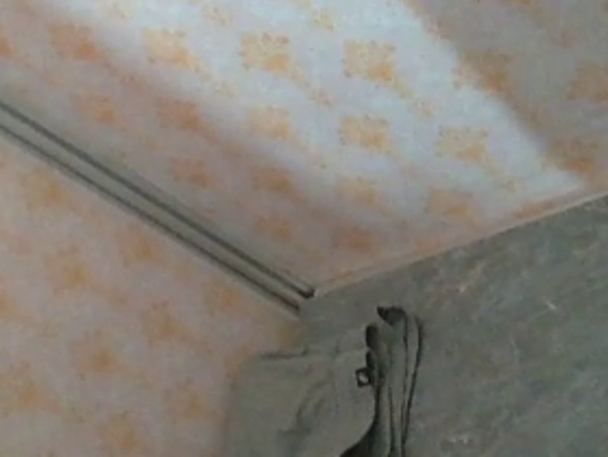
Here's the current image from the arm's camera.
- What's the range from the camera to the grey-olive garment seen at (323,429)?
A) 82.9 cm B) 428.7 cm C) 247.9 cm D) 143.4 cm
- A
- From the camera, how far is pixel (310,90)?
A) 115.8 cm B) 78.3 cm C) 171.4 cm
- B
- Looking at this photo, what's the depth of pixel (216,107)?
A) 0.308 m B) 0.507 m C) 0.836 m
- C
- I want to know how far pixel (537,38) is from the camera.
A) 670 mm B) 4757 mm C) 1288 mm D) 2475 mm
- A
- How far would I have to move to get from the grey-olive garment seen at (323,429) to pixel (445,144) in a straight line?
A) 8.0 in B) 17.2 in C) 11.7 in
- C
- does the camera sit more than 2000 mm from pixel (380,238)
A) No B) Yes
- A
